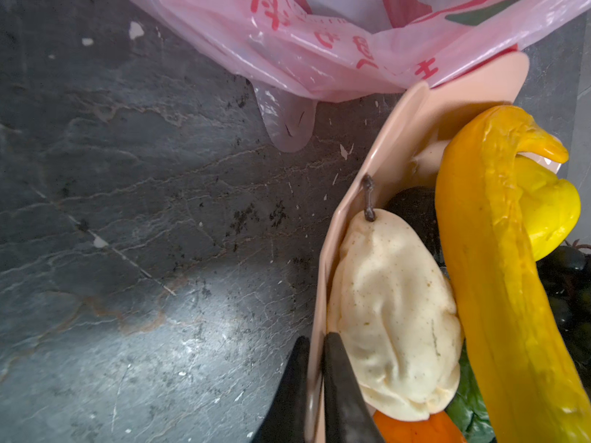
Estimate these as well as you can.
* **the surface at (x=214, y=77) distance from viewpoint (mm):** 116
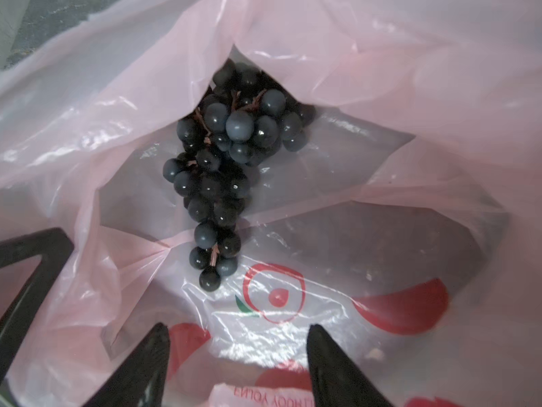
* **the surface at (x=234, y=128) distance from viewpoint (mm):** 147
